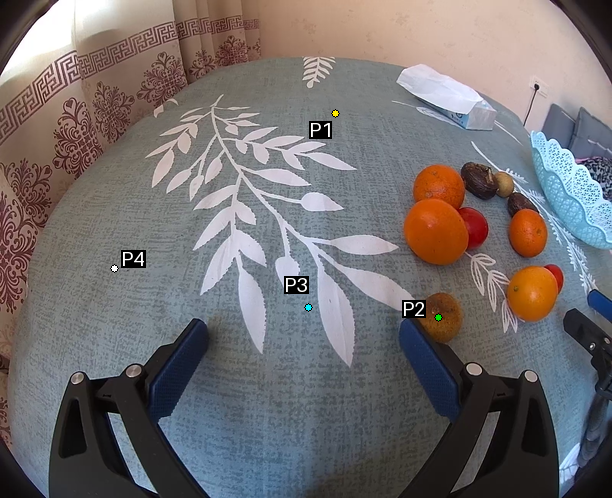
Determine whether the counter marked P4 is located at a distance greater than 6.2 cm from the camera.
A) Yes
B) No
A
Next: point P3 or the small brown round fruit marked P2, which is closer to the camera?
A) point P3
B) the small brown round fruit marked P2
B
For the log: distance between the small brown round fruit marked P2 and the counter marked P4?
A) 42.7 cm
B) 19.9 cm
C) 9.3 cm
B
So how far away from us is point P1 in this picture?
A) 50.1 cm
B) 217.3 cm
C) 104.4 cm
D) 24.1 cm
D
